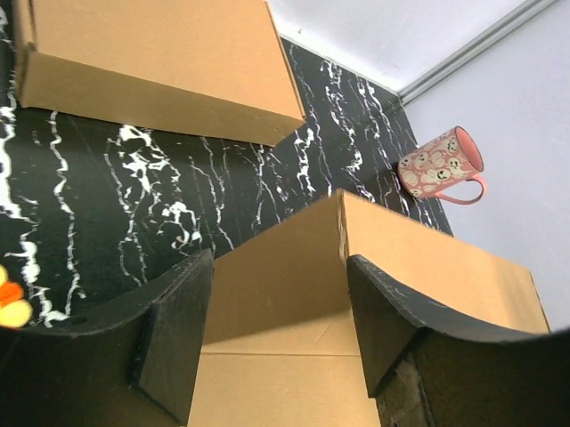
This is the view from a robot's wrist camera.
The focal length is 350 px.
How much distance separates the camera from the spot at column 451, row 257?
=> 22.2 cm
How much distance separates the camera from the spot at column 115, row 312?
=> 8.1 cm
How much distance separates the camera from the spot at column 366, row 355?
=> 11.8 cm
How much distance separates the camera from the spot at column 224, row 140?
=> 38.9 cm
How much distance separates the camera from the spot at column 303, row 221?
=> 18.8 cm
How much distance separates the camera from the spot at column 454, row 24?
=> 67.6 cm
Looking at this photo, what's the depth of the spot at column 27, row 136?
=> 25.9 cm
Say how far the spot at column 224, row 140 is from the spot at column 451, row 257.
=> 26.6 cm
